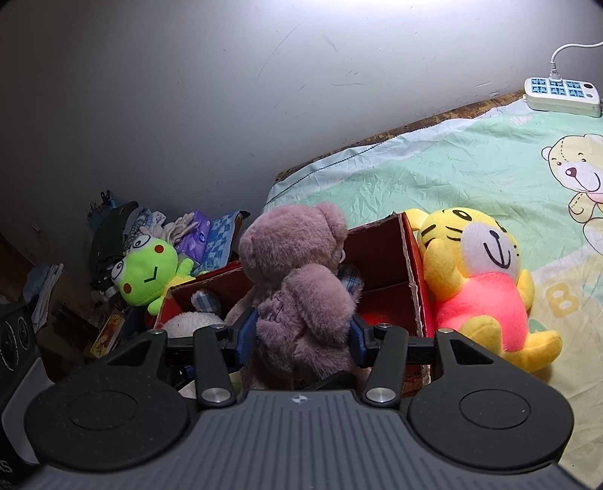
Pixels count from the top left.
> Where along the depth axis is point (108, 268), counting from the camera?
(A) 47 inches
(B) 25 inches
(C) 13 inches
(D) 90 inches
(B)
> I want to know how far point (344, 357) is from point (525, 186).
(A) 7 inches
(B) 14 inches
(B)
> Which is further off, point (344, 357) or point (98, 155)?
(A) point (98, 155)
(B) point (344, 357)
(A)
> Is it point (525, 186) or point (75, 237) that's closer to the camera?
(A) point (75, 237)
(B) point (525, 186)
(B)
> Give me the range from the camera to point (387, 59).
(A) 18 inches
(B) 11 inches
(A)
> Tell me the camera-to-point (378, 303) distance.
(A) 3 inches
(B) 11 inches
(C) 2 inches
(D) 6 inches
(B)
